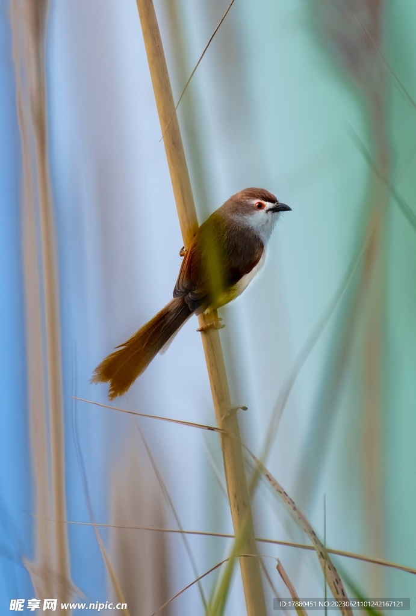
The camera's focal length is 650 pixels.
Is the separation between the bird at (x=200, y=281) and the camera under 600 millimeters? Yep
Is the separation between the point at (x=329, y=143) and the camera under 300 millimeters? Nope
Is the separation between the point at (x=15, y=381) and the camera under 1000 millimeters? Yep
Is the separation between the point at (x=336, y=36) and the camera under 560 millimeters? Yep
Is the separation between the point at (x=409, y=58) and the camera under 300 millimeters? Nope
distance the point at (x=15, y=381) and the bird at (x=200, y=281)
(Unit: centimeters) Around 13.4 centimeters
